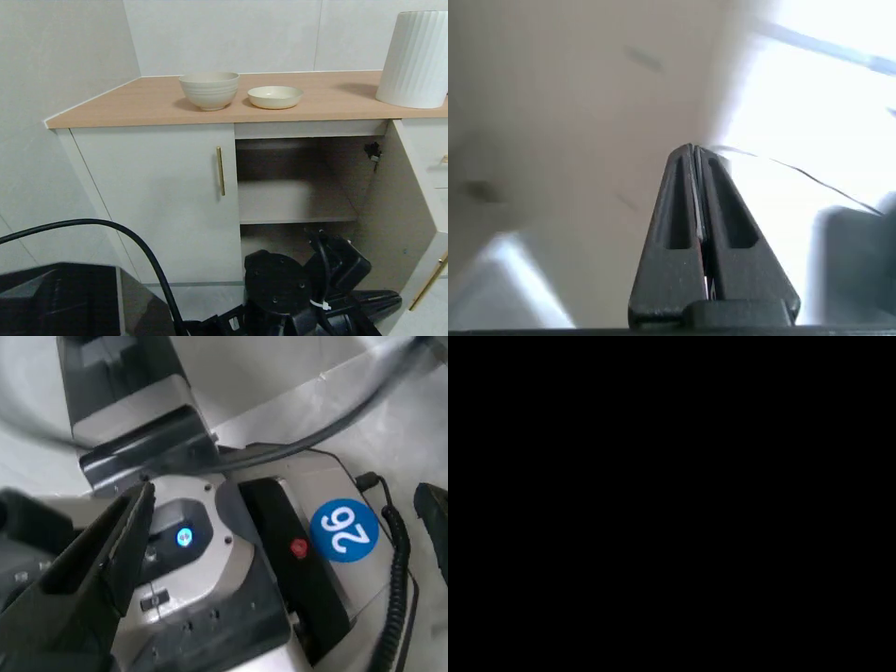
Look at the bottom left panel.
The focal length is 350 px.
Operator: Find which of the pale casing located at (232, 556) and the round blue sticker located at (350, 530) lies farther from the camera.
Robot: the round blue sticker
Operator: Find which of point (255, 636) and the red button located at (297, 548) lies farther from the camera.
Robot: the red button located at (297, 548)
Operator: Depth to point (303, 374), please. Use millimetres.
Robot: about 887 mm
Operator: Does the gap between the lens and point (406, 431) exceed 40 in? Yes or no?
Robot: no
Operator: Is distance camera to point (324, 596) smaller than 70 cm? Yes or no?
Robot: yes
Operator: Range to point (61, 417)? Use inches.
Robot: about 29.6 in
